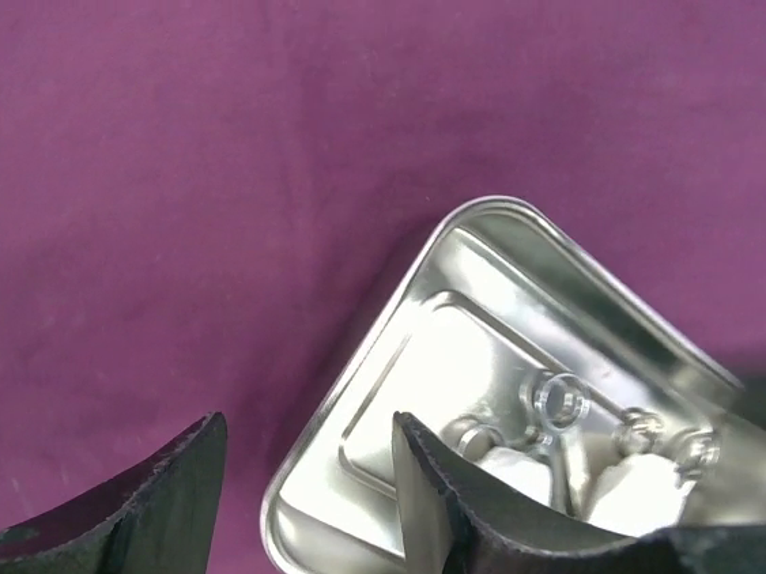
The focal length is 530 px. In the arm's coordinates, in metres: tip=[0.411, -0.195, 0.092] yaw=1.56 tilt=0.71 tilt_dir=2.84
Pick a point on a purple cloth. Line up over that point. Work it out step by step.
Purple cloth: pixel (157, 196)
Where the gripper would land: (274, 361)
Gap right in the image ≈ -0.043 m
Gap up in the image ≈ 0.065 m
Image right, in the arm's axes = (cos(yaw), sin(yaw)) = (cos(1.56), sin(1.56)) = (0.011, 1.000)
Image up, in the arm's axes = (-sin(yaw), cos(yaw)) = (-1.000, 0.011)
Move = gap right × image right + gap up × image up = -0.043 × (0.011, 1.000) + 0.065 × (-1.000, 0.011) = (-0.065, -0.042) m
Target = tip + move = (0.411, -0.195) + (-0.065, -0.042) = (0.346, -0.237) m
Length of the move = √((-0.065)² + (-0.042)²) = 0.077 m
Already lined up (within 0.02 m)? 0.077 ≥ 0.02, so no
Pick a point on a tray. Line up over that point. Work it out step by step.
Tray: pixel (501, 309)
Where the gripper would land: (274, 361)
Gap right in the image ≈ 0.104 m
Gap up in the image ≈ 0.019 m
Image right, in the arm's axes = (cos(yaw), sin(yaw)) = (cos(1.56), sin(1.56)) = (0.011, 1.000)
Image up, in the arm's axes = (-sin(yaw), cos(yaw)) = (-1.000, 0.011)
Move = gap right × image right + gap up × image up = 0.104 × (0.011, 1.000) + 0.019 × (-1.000, 0.011) = (-0.018, 0.104) m
Target = tip + move = (0.411, -0.195) + (-0.018, 0.104) = (0.393, -0.091) m
Length of the move = √((-0.018)² + 0.104²) = 0.106 m
Already lined up (within 0.02 m)? 0.106 ≥ 0.02, so no
